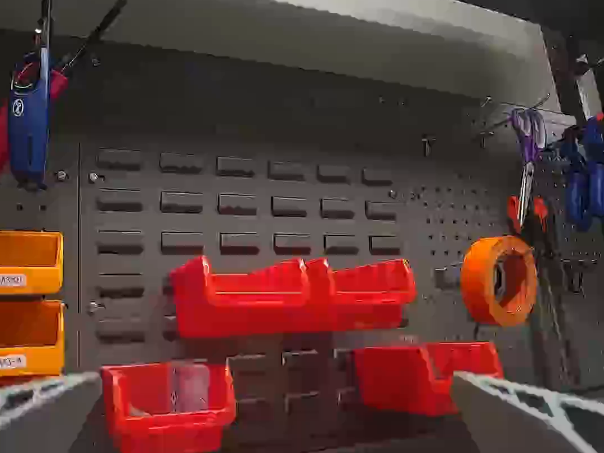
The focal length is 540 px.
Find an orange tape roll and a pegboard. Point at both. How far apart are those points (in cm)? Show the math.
Orange tape roll: at (495, 303), depth ~ 67.5 cm
Pegboard: at (252, 164), depth ~ 71.6 cm
Gap across the image ~ 35.7 cm
Depth gap = 71.6 - 67.5 = 4.1 cm
Total distance = sqrt(gap across the image**2 + depth gap**2) = sqrt(35.7**2 + 4.1**2) = 35.9 cm
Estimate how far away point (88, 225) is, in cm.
61.6
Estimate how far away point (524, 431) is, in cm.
8.9
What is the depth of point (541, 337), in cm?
84.5
